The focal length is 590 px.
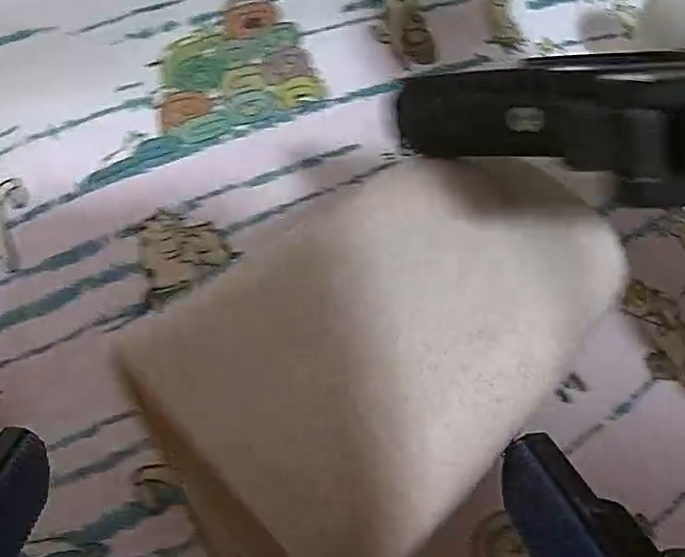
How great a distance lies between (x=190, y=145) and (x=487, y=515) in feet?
0.570

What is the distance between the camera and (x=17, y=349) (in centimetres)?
16.7

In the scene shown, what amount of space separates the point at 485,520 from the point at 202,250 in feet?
0.410

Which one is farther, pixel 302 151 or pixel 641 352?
pixel 302 151

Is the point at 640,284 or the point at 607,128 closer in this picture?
the point at 607,128

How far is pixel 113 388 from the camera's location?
163 millimetres

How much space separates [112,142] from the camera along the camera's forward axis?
0.218 meters

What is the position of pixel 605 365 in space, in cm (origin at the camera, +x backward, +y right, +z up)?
(-18.2, 8.8, -2.9)

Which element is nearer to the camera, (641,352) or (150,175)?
(641,352)

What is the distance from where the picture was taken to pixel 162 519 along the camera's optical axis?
0.466 ft

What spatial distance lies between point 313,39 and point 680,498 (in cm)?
23.1

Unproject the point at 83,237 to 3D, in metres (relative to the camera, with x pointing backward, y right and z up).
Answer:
(-0.195, -0.092, 0.015)

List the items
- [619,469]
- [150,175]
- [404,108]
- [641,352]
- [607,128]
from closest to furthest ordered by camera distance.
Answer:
[607,128], [404,108], [619,469], [641,352], [150,175]

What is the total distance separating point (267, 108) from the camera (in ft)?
0.798

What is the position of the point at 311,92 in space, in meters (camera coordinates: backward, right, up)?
(-0.251, -0.012, 0.082)

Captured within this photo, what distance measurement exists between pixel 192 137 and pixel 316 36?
0.074 m

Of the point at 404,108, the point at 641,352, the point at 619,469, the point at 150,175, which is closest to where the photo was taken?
the point at 404,108

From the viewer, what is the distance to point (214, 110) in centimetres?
23.6

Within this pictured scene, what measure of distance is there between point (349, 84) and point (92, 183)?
0.121 meters

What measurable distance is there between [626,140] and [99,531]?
0.149 m

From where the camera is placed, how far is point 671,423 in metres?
0.170

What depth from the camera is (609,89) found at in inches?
3.30

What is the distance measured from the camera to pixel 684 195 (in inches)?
3.08
